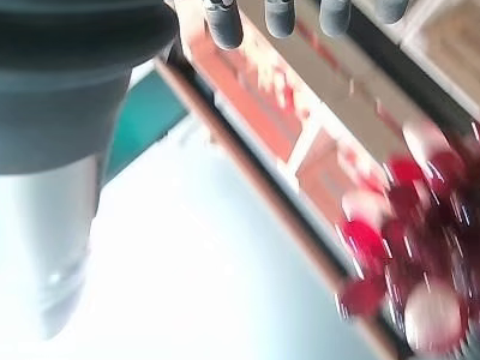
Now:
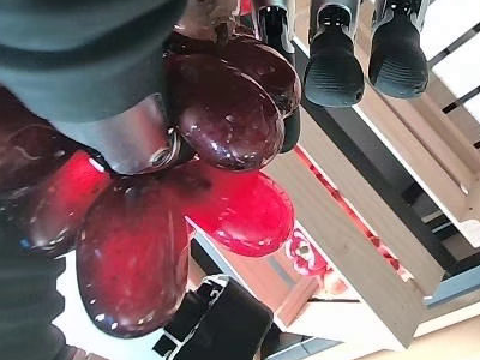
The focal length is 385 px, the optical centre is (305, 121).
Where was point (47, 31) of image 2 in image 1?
moved
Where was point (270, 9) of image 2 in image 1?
moved
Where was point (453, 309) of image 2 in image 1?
out of view
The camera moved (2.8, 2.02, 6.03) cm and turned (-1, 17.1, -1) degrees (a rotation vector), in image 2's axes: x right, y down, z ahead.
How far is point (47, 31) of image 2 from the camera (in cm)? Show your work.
Same point in image 1: it moved, so can't triangulate
Estimated depth ≈ 6.5 cm
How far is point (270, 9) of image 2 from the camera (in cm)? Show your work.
Same point in image 1: it moved, so can't triangulate
Estimated depth ≈ 14.0 cm
